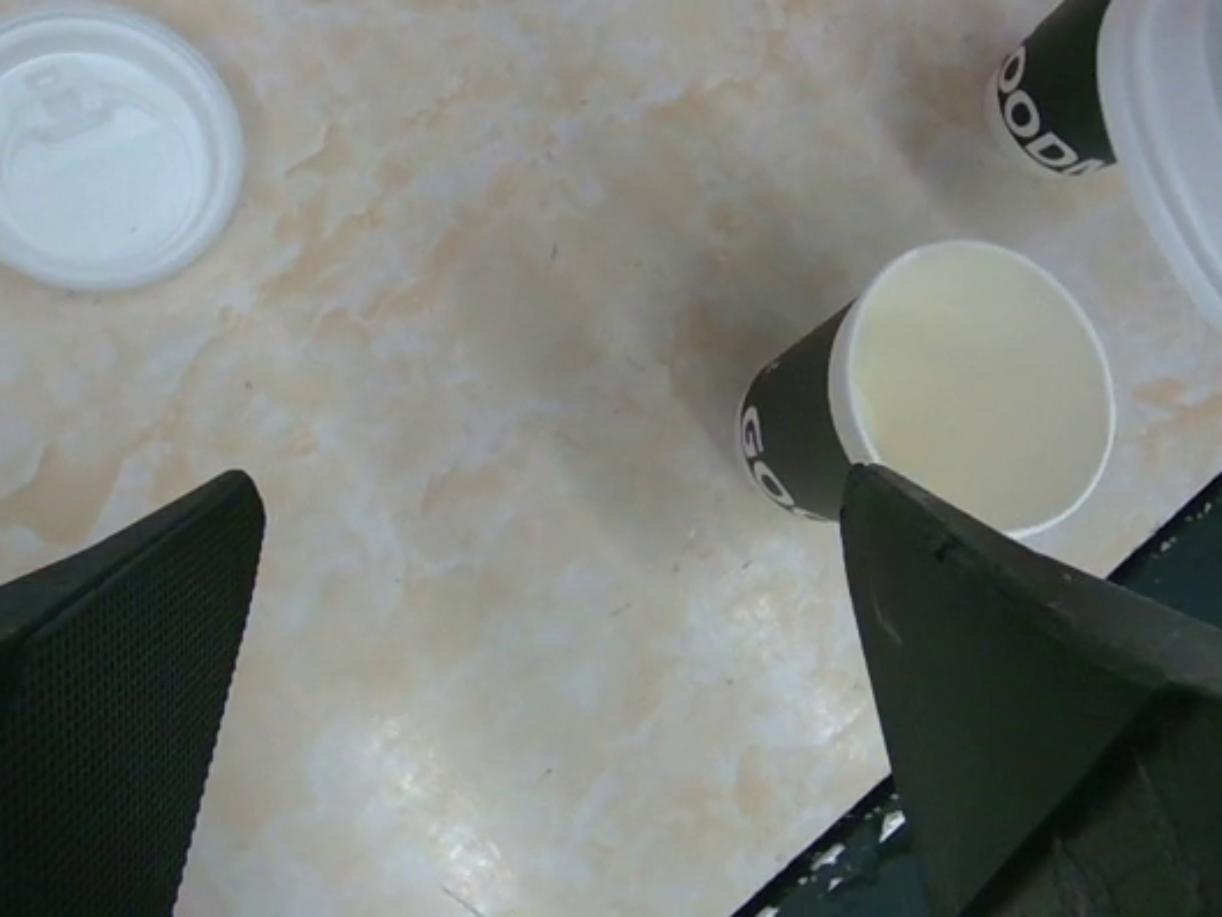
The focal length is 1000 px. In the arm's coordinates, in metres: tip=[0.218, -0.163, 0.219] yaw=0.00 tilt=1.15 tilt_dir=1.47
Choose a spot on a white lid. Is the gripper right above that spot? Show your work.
White lid: pixel (82, 135)
Where the gripper would land: (417, 577)
Gap right in the picture: about -0.119 m
Gap up in the picture: about 0.138 m
Picture right, in the arm's axes = (cos(yaw), sin(yaw)) = (cos(0.00), sin(0.00)) = (1.000, 0.000)
Picture up, in the arm's axes = (-sin(yaw), cos(yaw)) = (0.000, 1.000)
Move = gap right * picture right + gap up * picture up = -0.119 * (1.000, 0.000) + 0.138 * (0.000, 1.000) = (-0.119, 0.138) m
New position = tip + move = (0.218, -0.163) + (-0.119, 0.138) = (0.099, -0.025) m
Length of the move = sqrt((-0.119)^2 + 0.138^2) = 0.182 m
Lined up (within 0.02 m)? 0.182 >= 0.02, so no
